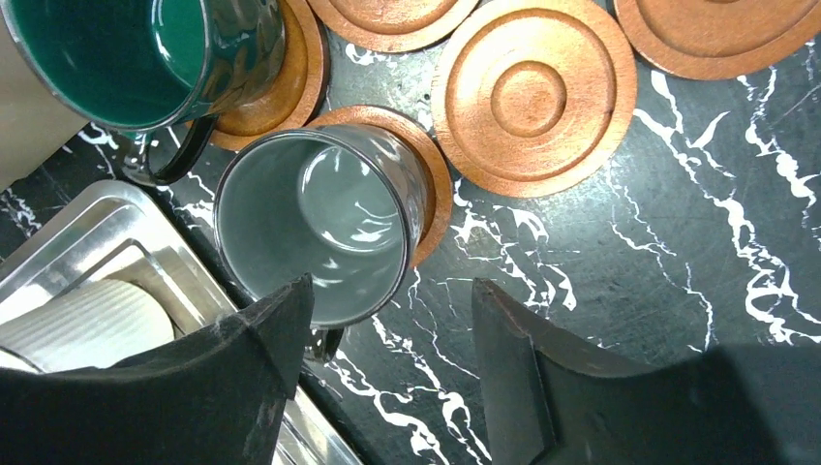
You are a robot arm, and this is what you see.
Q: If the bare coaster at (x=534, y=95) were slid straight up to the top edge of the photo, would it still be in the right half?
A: Yes
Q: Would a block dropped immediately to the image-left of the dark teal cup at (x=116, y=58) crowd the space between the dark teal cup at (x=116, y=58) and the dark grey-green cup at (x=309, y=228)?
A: No
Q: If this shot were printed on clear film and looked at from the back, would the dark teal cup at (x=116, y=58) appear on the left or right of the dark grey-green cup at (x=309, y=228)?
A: Right
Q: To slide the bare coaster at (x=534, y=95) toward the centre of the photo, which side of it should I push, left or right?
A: Right
